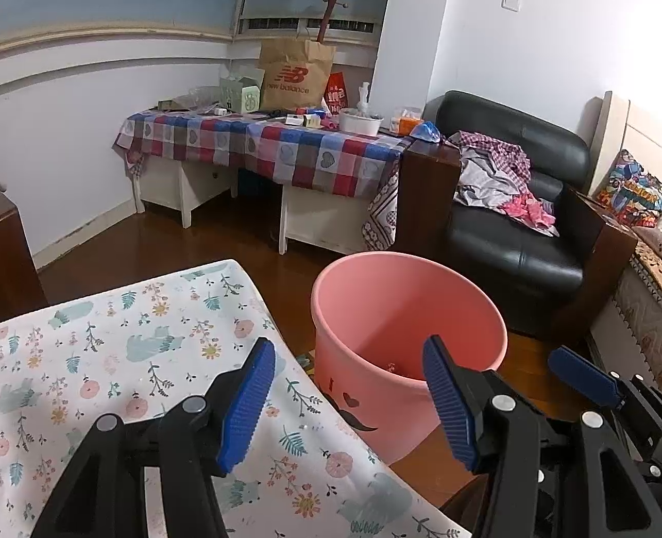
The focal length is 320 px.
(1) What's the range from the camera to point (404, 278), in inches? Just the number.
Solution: 17
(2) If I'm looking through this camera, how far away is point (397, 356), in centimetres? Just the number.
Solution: 49
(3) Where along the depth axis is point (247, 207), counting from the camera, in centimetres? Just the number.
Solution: 166
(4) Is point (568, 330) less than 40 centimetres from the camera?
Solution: no
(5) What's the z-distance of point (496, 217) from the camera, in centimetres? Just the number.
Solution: 102
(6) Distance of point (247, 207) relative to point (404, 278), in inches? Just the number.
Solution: 55
